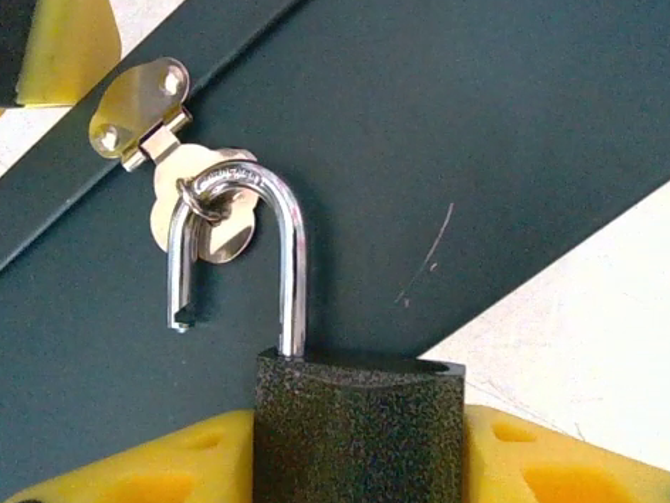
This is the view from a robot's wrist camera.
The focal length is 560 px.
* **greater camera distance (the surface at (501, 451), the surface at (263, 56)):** surface at (263, 56)
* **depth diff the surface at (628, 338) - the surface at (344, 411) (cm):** 11.2
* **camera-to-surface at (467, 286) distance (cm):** 9.0
